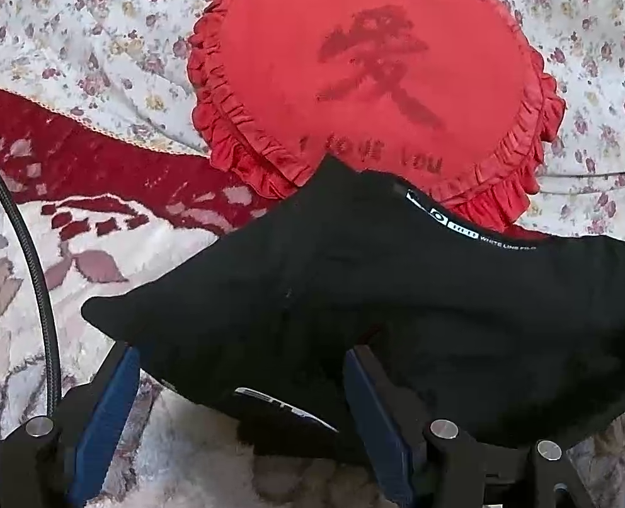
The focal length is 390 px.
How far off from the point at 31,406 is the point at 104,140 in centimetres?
31.6

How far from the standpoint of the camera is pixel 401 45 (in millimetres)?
327

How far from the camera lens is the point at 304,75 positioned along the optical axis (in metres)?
0.330

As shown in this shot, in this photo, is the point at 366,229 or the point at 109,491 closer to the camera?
the point at 109,491

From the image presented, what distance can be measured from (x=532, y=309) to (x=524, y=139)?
0.224 meters

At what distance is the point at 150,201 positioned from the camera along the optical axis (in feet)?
1.097

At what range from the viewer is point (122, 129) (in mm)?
423

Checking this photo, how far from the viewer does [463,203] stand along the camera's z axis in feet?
1.252

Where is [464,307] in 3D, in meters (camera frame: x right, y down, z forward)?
(0.100, 0.034, 0.238)

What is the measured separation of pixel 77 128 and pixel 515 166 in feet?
1.622

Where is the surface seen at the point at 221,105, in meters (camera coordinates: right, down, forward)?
(-0.084, -0.146, 0.351)

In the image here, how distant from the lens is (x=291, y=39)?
331 mm

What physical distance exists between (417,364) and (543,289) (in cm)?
11.5

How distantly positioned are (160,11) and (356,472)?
0.549 meters

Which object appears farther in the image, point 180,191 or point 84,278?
point 180,191

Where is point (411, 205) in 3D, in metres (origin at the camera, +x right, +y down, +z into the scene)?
(0.084, -0.040, 0.317)

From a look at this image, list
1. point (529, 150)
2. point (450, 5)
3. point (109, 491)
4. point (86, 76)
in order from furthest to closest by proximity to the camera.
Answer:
1. point (86, 76)
2. point (529, 150)
3. point (450, 5)
4. point (109, 491)

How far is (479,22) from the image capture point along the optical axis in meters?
0.339

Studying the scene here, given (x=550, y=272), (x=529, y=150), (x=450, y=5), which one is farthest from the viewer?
(x=529, y=150)

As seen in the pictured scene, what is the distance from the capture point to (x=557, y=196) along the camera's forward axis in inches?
18.68

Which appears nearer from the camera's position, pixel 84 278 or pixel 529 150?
pixel 84 278

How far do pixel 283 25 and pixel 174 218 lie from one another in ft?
0.711

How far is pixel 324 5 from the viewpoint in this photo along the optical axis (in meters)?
0.330
